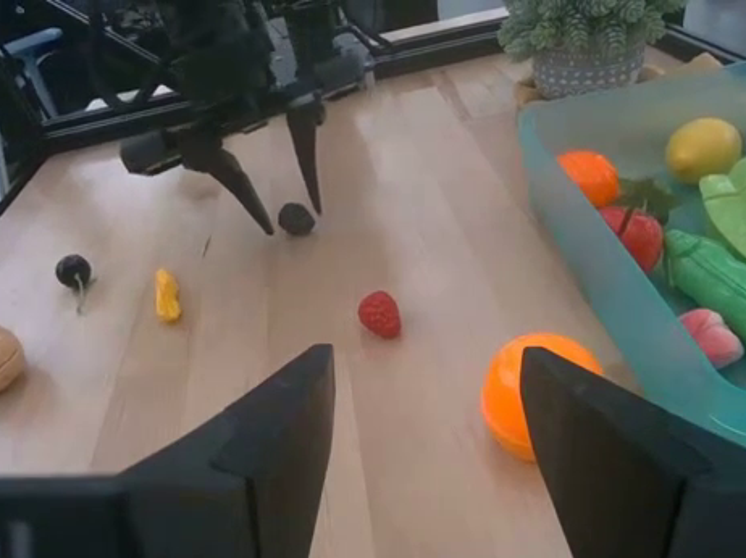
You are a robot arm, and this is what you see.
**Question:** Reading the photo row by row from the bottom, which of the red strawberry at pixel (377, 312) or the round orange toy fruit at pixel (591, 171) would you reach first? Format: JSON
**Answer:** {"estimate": "the red strawberry"}

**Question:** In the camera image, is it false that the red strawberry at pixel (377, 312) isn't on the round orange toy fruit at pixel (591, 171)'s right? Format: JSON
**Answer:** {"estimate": "no"}

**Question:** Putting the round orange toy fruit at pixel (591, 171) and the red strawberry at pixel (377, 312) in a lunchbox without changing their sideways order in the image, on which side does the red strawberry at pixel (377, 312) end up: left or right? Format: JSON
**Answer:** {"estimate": "left"}

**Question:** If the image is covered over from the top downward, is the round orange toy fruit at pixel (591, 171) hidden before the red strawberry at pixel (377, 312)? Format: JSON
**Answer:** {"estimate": "yes"}

